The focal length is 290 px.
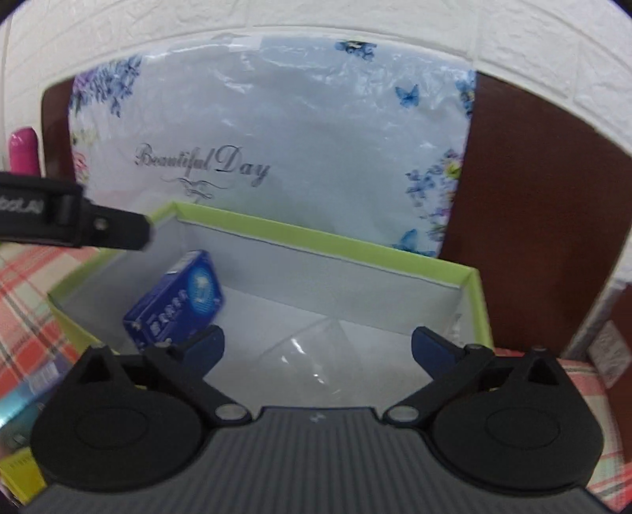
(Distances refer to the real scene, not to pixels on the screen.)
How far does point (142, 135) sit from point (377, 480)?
1.108 feet

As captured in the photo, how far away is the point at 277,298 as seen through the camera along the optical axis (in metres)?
0.275

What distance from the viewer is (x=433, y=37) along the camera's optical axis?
176 mm

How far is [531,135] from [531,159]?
0.021 m

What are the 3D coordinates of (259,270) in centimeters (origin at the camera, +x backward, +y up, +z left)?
(-26.2, -1.1, 5.2)

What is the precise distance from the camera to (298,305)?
27.2 centimetres

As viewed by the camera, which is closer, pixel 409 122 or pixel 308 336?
pixel 409 122

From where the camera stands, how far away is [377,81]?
18.9 centimetres

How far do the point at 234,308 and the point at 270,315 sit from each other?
3.6cm

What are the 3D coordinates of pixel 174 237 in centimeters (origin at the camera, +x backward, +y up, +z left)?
(-25.9, 2.0, 13.7)

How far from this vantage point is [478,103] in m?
0.176

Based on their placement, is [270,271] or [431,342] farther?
[270,271]

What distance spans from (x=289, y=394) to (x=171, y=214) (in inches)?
7.49

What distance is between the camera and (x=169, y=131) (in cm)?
24.7

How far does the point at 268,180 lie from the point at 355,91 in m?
0.105

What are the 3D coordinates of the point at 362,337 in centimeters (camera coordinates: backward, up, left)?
(-25.3, -7.0, -4.0)

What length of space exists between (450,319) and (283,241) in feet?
0.509

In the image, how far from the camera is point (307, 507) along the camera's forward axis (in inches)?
1.30

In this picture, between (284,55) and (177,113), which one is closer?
(284,55)

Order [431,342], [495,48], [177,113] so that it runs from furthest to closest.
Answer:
[177,113]
[495,48]
[431,342]

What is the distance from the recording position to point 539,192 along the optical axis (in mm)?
191

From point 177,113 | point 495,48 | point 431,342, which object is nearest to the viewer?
point 431,342

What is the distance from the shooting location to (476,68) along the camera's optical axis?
0.178 metres
